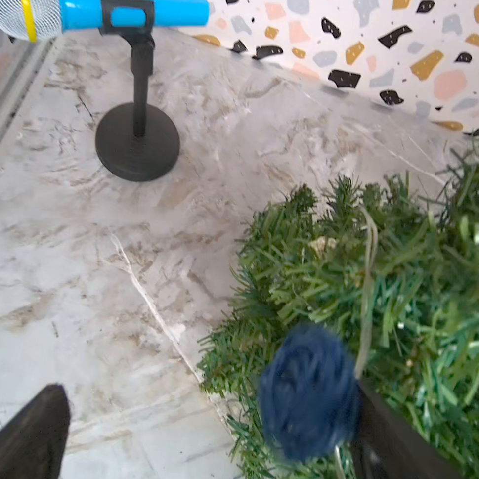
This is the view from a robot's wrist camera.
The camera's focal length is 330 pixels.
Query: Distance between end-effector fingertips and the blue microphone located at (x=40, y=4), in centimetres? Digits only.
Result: 27.6
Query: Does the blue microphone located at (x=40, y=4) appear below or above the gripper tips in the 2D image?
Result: Above.
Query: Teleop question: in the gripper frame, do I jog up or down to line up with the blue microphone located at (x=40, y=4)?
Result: up
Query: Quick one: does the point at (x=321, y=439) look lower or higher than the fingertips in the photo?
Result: Lower.
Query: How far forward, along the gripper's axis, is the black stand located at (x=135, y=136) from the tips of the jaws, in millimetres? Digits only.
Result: 378
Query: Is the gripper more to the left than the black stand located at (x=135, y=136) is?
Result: No.
